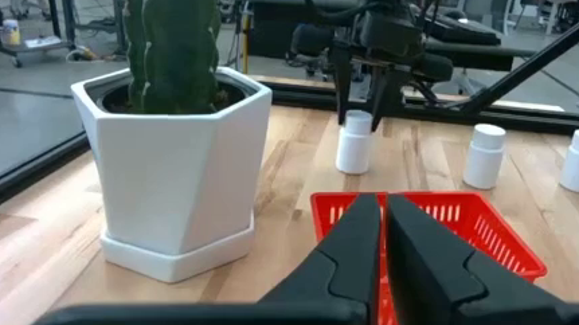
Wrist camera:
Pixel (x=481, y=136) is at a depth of 49.8 cm.
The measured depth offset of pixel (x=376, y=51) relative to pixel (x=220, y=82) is 8.1 cm.
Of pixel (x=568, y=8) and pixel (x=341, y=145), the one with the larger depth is pixel (x=568, y=8).
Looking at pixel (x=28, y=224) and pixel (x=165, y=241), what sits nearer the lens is pixel (x=165, y=241).
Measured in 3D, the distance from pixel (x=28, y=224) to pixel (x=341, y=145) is 33.4 cm.
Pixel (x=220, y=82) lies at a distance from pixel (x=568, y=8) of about 369.8 cm.
